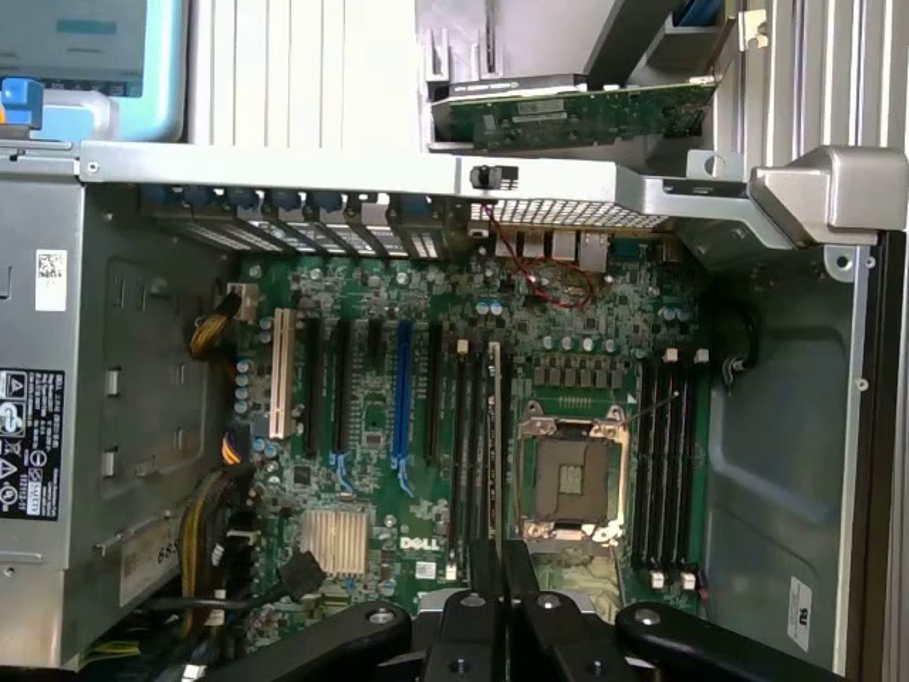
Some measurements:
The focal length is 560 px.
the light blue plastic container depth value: 37 cm
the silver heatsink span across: 4 cm
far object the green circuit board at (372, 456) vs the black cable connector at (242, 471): the green circuit board
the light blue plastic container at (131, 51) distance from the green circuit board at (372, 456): 32 cm
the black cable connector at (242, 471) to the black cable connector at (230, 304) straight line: 10 cm
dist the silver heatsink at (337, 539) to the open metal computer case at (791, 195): 33 cm
